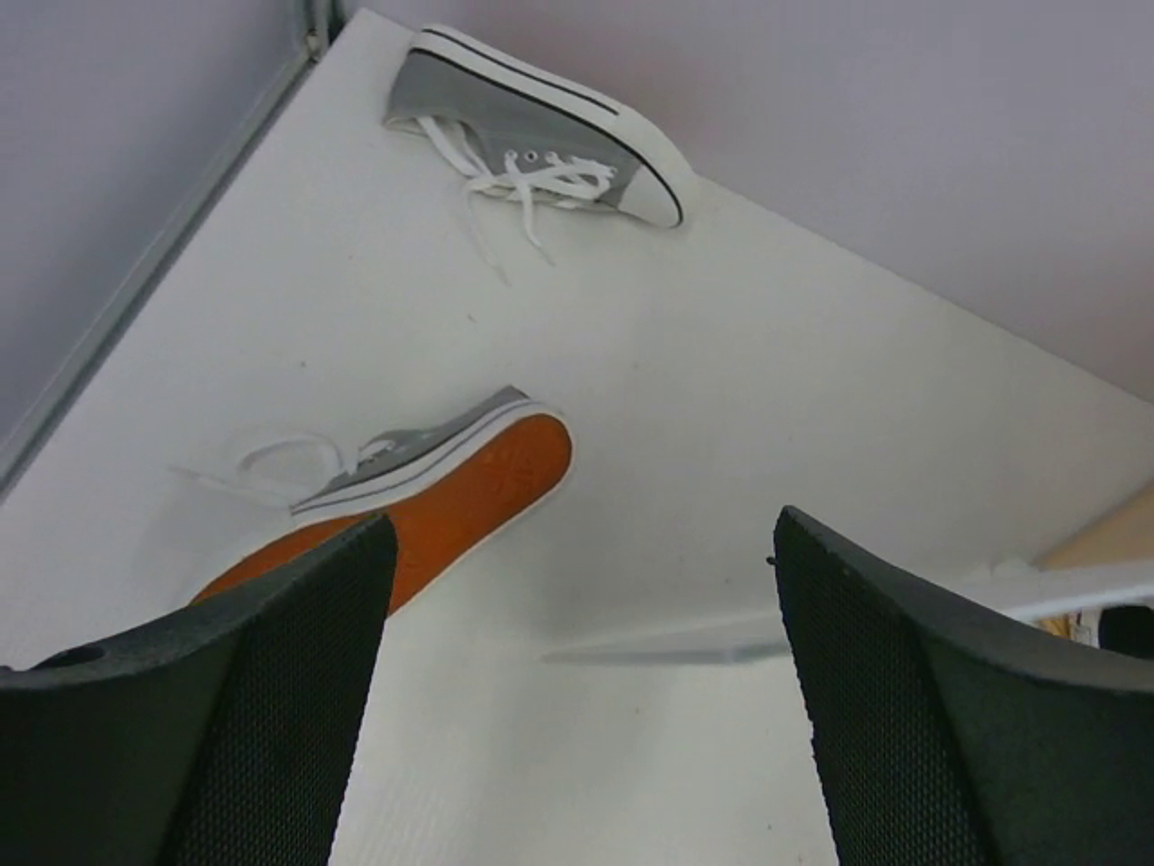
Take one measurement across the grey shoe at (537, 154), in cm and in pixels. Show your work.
True size ~ 24.7 cm
Endpoints: (393, 87), (682, 222)
Apparent size = sqrt((682 - 393)**2 + (222 - 87)**2) = 319 px
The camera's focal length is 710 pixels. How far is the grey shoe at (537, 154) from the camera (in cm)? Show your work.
Distance from the camera = focal length * true size / apparent size = 710 * 24.7 / 319 = 55.0 cm
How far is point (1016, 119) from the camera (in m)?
0.492
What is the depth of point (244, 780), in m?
0.084
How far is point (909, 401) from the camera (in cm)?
61.4
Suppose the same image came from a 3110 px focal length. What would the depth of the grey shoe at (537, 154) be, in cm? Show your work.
Distance from the camera = focal length * true size / apparent size = 3110 * 24.7 / 319 = 240.8 cm
